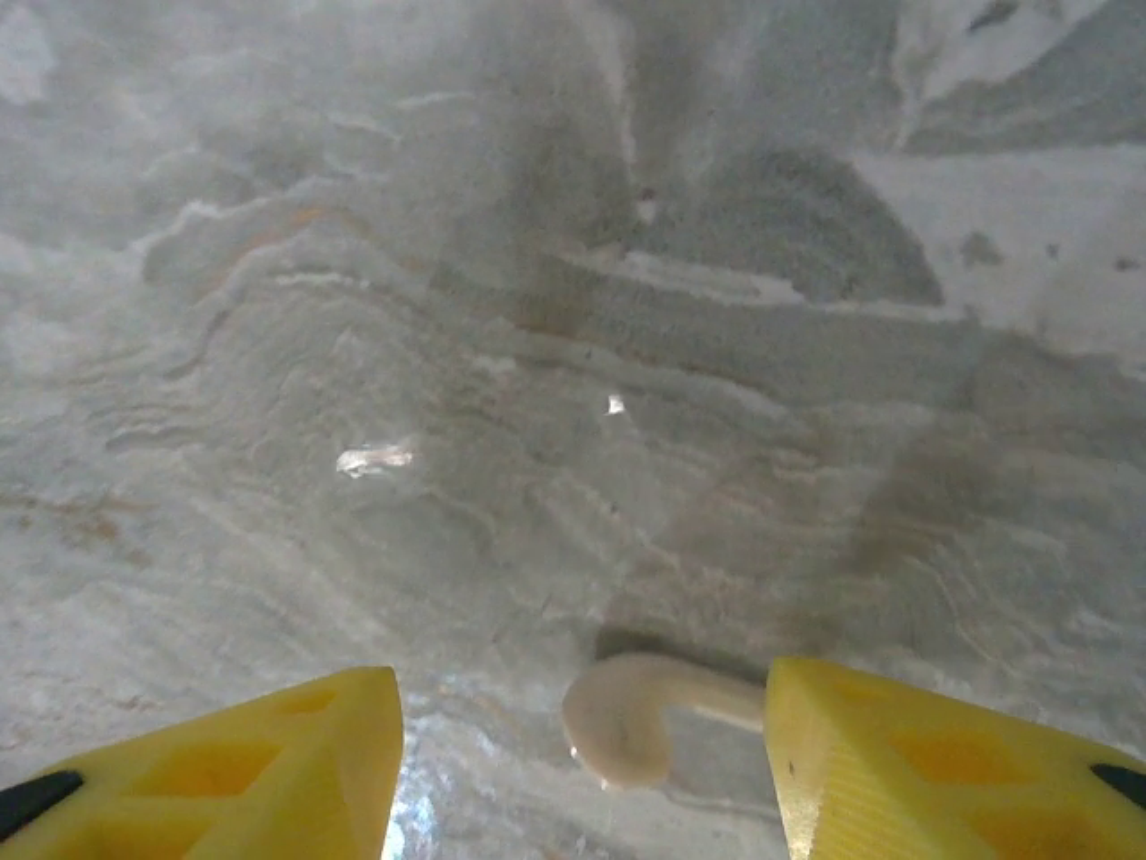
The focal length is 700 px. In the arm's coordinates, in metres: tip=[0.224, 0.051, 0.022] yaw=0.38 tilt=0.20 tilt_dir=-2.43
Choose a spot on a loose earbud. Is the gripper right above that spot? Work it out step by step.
Loose earbud: pixel (627, 719)
Spot straight below the gripper: (598, 629)
Gap right in the image ~ 0.006 m
Gap up in the image ~ -0.018 m
Image right, in the arm's axes = (cos(yaw), sin(yaw)) = (cos(0.38), sin(0.38)) = (0.929, 0.371)
Image up, in the arm's axes = (-sin(yaw), cos(yaw)) = (-0.371, 0.929)
Move = gap right * image right + gap up * image up = 0.006 * (0.929, 0.371) + (-0.018) * (-0.371, 0.929) = (0.012, -0.014) m
Goal = tip + move = (0.224, 0.051) + (0.012, -0.014) = (0.236, 0.037) m
Length of the move = sqrt(0.012**2 + (-0.014)**2) = 0.018 m
Lined up (within 0.02 m)? 0.018 < 0.02, so yes
